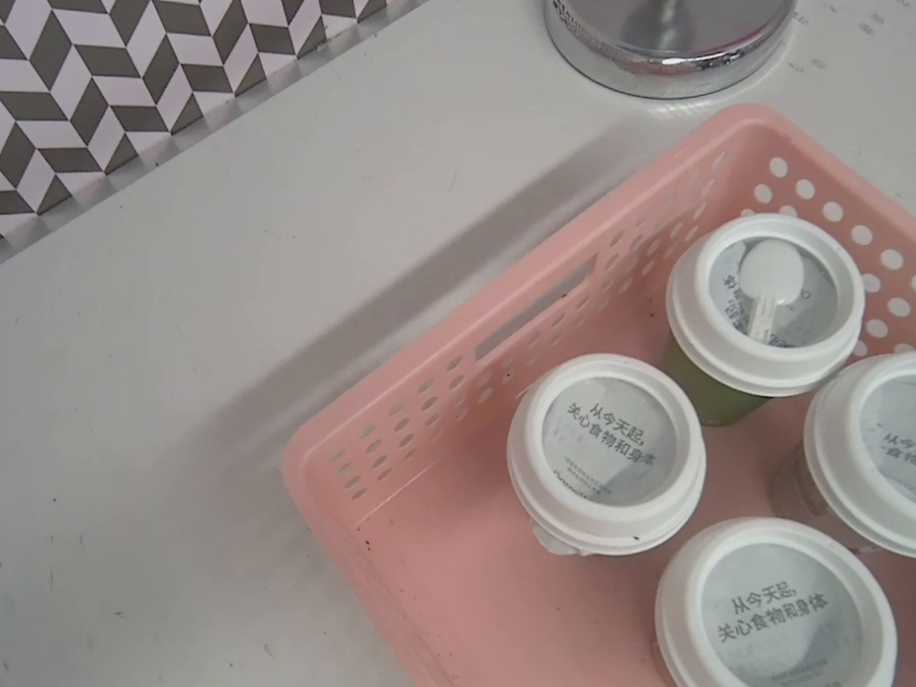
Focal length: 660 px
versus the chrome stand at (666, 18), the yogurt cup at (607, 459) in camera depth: closer
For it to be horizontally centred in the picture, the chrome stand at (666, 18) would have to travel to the left.
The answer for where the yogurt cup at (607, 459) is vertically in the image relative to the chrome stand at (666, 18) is down.
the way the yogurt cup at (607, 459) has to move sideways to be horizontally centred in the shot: left.
